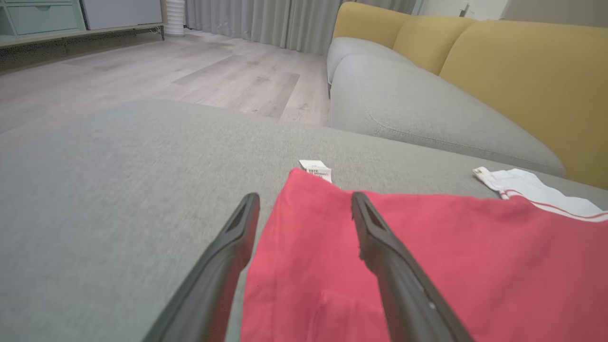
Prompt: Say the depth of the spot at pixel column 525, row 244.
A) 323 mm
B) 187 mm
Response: B)

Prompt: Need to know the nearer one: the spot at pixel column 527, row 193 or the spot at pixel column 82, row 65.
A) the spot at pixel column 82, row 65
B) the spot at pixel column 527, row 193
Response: B)

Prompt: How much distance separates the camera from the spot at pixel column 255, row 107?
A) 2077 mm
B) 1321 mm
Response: B)

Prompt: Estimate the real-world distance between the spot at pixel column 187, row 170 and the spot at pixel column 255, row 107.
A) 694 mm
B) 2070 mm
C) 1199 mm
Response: C)

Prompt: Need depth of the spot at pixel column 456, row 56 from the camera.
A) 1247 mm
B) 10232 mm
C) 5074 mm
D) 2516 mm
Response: A)

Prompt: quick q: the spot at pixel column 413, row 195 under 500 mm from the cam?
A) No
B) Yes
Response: B)

